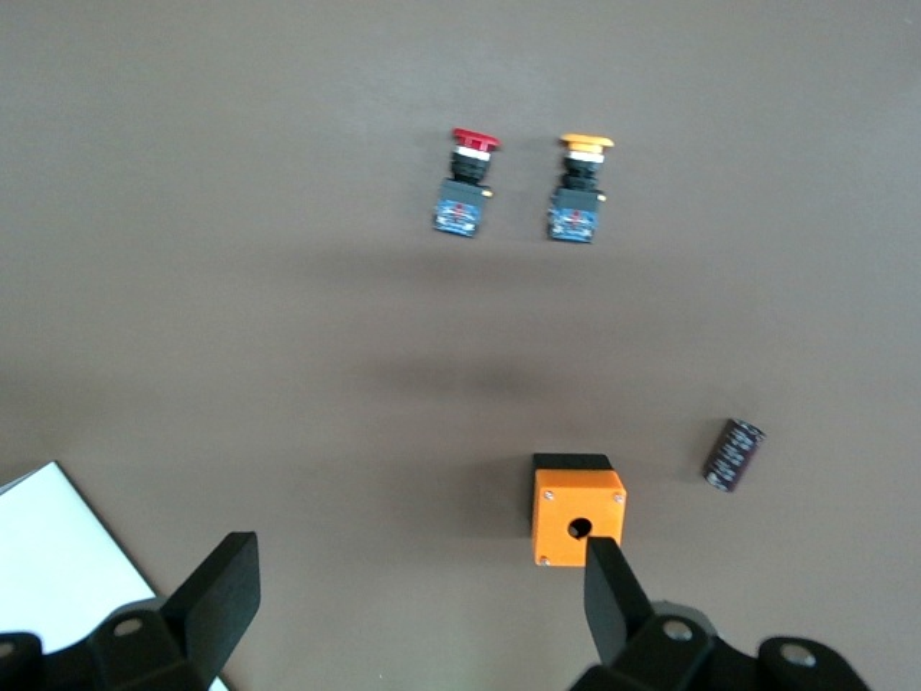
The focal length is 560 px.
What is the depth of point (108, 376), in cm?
50.4
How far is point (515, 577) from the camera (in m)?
0.567
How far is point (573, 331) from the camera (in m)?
0.490
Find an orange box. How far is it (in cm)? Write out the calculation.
Pixel: (580, 503)
Edge pixels: (579, 470), (579, 565)
Size in pixels = 565 - 470 = 95 px
True size ~ 8.3 cm
Depth = focal length * true size / size in pixels = 560 * 8.3 / 95 = 48.9 cm
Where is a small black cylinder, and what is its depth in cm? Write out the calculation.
Pixel: (740, 439)
Edge pixels: (715, 487), (749, 423)
Size in pixels = sqrt((749 - 715)**2 + (487 - 423)**2) = 72 px
True size ~ 6.6 cm
Depth = focal length * true size / size in pixels = 560 * 6.6 / 72 = 51.3 cm
